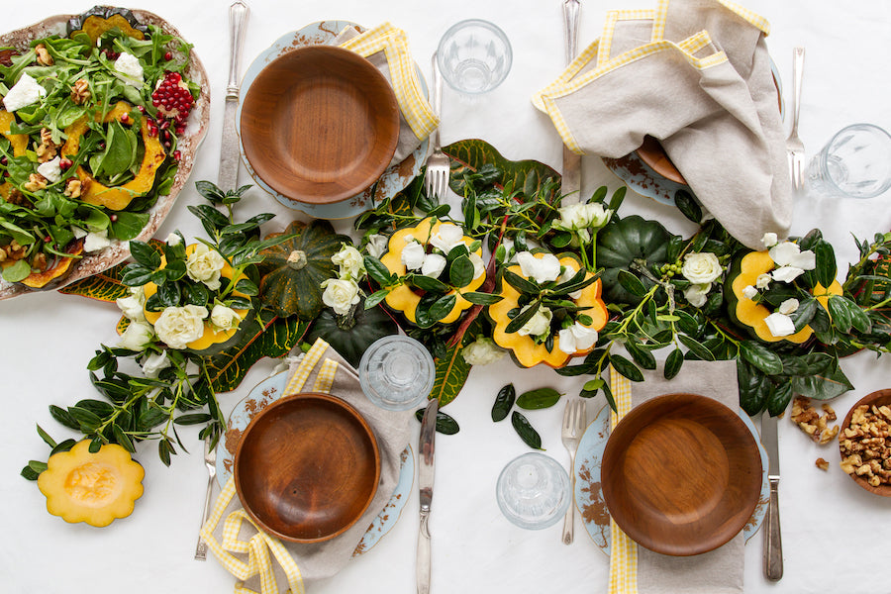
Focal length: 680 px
What is the maximum extent of the silver fork near (438, 155) (m)? Roughly is fine.
0.18 m
Roughly how far is the dark wood bowl near (680, 473) from the blue ceramic plate near (384, 181) in the actual scene (m)? Roughly is fine.
0.52 m
From this photo, how wide is the blue ceramic plate near (384, 181) (m)? Roughly is fine.
0.25 m
The silver knife near (773, 505), length end to end (m)? Roughly is fine.
0.22 m
In the real world, how wide is the dark wood bowl near (680, 473) (m)? Roughly is fine.
0.19 m
